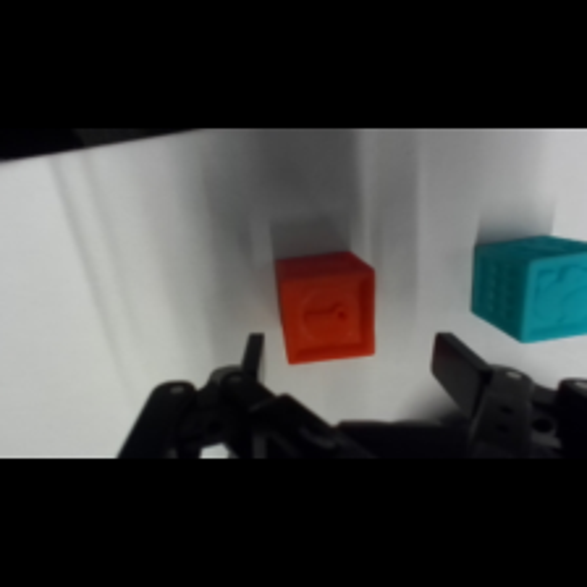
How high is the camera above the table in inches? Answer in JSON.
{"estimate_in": 8.9}
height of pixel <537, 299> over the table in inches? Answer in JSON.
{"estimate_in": 1.9}
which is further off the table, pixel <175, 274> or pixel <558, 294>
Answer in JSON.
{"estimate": "pixel <558, 294>"}
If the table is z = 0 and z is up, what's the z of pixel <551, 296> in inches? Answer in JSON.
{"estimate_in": 1.9}
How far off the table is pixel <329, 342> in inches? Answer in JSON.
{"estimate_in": 1.8}
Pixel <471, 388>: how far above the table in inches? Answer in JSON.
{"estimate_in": 4.9}
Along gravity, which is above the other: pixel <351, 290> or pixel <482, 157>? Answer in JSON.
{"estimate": "pixel <351, 290>"}
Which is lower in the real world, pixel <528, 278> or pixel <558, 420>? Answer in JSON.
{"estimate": "pixel <528, 278>"}
